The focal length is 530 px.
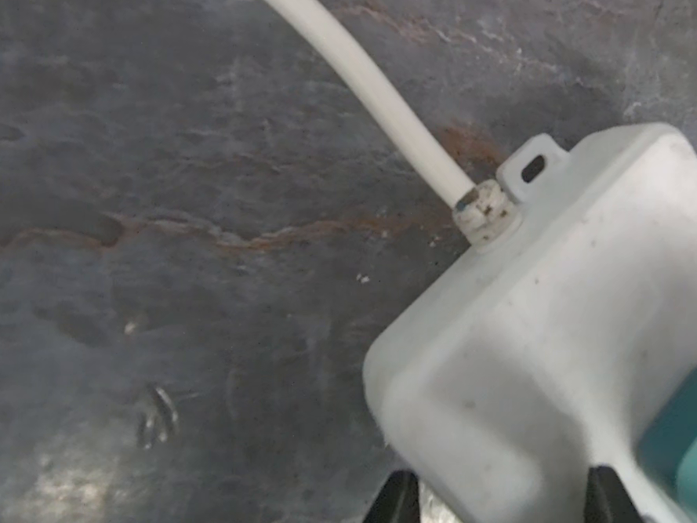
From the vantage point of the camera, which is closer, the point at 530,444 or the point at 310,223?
the point at 530,444

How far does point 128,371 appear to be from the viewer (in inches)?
4.49

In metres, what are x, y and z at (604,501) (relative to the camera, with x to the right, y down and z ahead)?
(0.040, 0.035, 0.078)

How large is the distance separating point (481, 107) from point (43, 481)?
0.105 metres

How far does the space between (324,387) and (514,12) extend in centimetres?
8.9

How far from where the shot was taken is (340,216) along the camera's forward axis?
114 millimetres

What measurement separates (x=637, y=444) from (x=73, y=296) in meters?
0.107

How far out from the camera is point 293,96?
11.1 centimetres

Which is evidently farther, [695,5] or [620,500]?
[695,5]

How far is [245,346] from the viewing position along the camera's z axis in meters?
0.116

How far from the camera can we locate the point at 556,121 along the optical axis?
0.117 m

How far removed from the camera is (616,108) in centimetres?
11.8

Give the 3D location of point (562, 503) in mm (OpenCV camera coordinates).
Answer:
(39, 41, 94)

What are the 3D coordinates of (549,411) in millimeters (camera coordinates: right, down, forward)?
(36, 25, 91)

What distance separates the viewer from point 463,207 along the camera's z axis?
0.100 m

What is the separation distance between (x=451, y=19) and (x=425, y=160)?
0.034 meters

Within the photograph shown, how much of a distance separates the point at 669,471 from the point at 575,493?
0.017 meters

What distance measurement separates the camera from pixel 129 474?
11.6 cm

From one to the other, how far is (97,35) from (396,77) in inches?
2.12

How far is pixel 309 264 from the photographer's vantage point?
11.5 cm

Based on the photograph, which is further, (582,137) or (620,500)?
(582,137)
